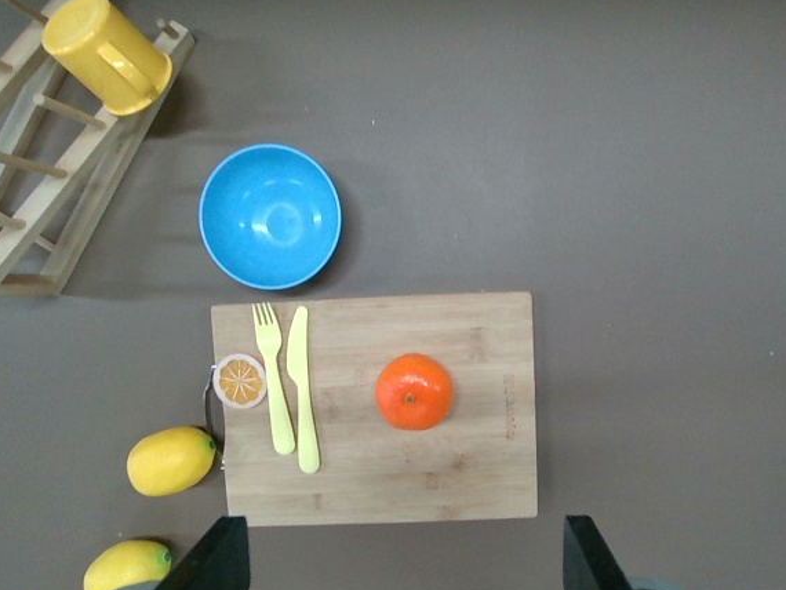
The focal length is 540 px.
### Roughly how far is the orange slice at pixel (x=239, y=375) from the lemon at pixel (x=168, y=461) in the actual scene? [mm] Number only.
105

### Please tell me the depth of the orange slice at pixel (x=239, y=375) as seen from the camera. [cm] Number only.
55.0

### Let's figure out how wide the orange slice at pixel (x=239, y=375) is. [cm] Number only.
5.5

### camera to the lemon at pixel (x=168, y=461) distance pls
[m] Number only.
0.523

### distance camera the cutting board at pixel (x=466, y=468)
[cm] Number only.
55.7

